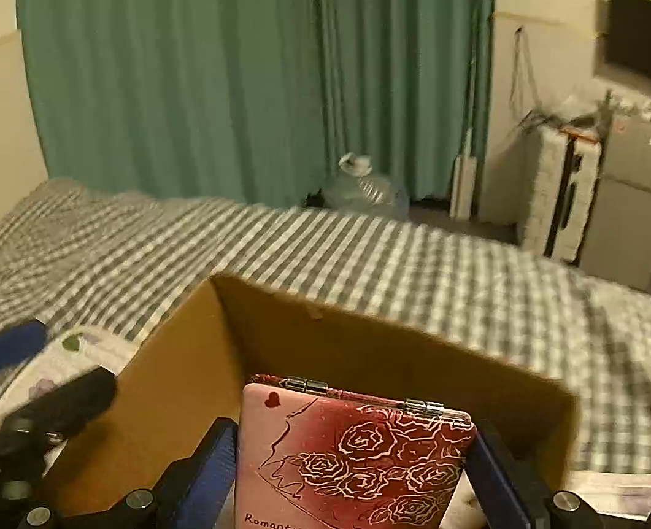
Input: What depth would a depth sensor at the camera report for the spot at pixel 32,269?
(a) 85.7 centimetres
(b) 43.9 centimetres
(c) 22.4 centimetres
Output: b
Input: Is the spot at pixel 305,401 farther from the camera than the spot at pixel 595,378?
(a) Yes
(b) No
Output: b
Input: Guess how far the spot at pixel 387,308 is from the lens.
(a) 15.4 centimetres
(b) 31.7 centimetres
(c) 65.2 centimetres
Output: b
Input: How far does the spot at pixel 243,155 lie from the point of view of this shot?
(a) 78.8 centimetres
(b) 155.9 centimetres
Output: b
